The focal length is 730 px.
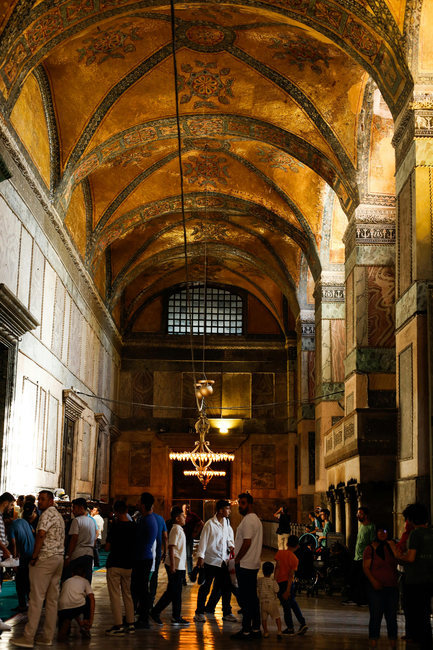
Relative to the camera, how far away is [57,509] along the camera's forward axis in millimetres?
11867

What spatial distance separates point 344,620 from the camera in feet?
27.7

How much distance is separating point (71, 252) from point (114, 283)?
597 cm

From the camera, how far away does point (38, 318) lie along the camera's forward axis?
46.6 feet

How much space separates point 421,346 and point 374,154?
5620mm

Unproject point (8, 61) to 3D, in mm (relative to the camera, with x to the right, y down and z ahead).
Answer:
(-3171, -4021, 11211)

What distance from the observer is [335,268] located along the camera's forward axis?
18266 mm

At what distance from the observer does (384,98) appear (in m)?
11.5

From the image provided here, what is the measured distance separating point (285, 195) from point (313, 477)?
8643 millimetres

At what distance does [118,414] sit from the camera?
26.4m

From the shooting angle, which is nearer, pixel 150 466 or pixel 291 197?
pixel 291 197

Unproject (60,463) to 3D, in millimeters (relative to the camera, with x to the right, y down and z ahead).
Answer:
(-3478, 3095, 16375)

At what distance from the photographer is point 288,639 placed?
6.92 m

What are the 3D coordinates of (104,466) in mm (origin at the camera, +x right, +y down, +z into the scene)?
(-3579, 4515, 23500)

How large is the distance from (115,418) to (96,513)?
11295mm

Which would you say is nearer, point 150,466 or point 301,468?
point 301,468

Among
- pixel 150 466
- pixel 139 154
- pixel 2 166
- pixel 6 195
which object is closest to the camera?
pixel 2 166

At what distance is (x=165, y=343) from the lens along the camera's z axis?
89.9 ft

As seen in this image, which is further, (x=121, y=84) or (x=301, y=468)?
(x=301, y=468)

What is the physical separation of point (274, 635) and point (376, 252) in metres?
8.62

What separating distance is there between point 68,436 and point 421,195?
432 inches

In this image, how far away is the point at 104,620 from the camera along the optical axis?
25.7 ft

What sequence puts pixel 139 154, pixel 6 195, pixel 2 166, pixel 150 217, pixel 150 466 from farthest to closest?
1. pixel 150 466
2. pixel 150 217
3. pixel 139 154
4. pixel 6 195
5. pixel 2 166
